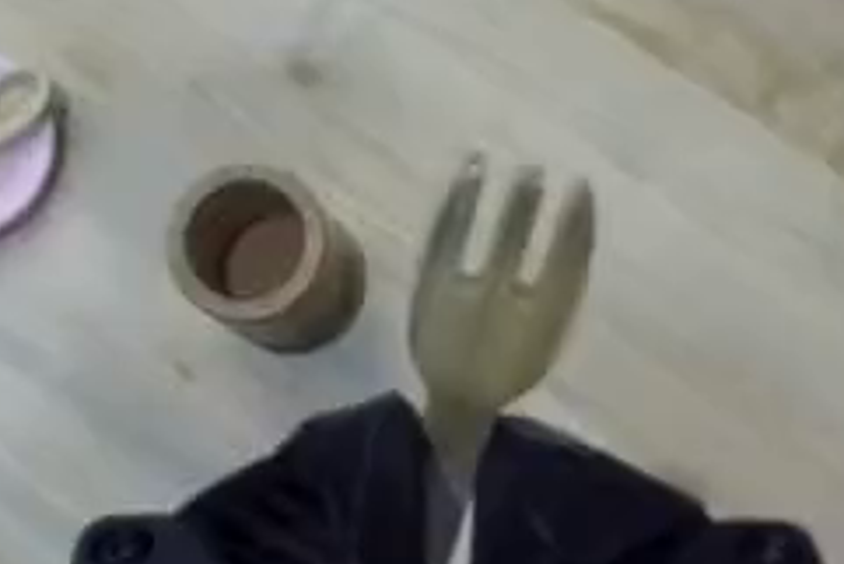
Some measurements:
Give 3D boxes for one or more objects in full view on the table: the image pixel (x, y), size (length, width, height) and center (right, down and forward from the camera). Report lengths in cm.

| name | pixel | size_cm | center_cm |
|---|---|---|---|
| brown wooden cup | [253, 250] | [6.8, 5.7, 5.8] | [-5.6, -0.5, 48.2] |

